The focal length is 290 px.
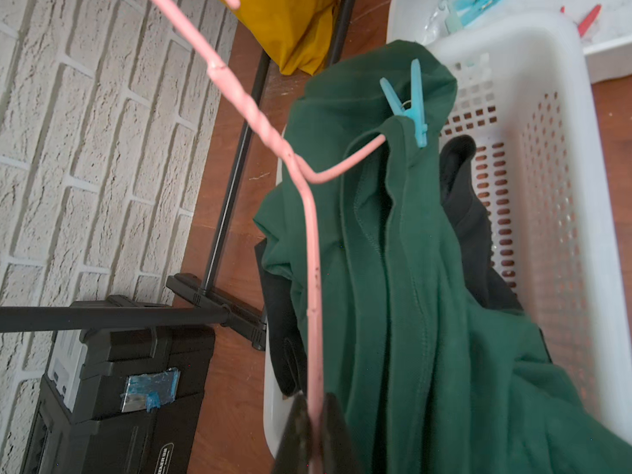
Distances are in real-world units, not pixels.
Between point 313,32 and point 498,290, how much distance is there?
16.51 inches

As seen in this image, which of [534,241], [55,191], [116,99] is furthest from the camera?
[116,99]

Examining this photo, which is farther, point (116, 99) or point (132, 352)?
point (116, 99)

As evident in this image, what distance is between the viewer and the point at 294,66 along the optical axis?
483 mm

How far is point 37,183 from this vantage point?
457 millimetres

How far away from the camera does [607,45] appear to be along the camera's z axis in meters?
0.22

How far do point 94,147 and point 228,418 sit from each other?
0.49 metres

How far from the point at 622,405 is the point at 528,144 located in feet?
0.64

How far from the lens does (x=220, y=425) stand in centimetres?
48.2

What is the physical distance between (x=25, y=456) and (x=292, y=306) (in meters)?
0.52

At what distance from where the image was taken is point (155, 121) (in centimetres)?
57.4

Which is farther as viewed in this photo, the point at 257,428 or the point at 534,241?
the point at 257,428

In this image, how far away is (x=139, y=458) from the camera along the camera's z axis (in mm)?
410

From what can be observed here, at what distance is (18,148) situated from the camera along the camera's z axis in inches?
17.14

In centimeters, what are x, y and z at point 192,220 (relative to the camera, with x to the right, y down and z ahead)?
(-27.5, -3.4, 65.0)

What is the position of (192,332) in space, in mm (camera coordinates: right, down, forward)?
(-200, 146, 474)

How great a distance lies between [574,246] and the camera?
182mm

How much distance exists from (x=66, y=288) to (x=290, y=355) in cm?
45.7

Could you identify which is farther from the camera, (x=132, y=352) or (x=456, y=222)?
(x=132, y=352)

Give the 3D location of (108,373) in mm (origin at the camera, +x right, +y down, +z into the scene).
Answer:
(-267, 165, 375)

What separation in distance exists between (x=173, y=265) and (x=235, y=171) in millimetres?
252

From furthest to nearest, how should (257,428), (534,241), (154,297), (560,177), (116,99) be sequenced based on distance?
1. (154,297)
2. (116,99)
3. (257,428)
4. (534,241)
5. (560,177)

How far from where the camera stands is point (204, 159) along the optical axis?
65.7 cm
